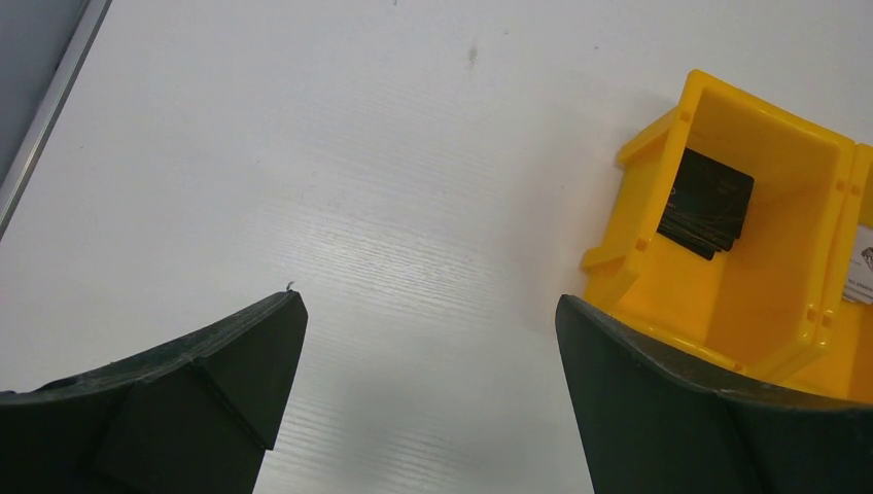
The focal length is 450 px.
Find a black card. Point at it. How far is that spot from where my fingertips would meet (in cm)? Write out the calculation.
Where the fingertips would meet: at (428, 301), depth: about 14.9 cm
Black card: at (708, 201), depth: about 33.3 cm
Ahead = object depth - fingertip depth = 33.3 - 14.9 = 18.4 cm
Right of the fingertips: about 20.5 cm
Down from the fingertips: about -5.5 cm
Distance = sqrt(ahead^2 + right^2 + down^2) = sqrt(18.4^2 + 20.5^2 + (-5.5)^2) = 28.1 cm
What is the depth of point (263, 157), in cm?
31.9
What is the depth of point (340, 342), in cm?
30.4
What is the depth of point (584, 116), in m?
0.353
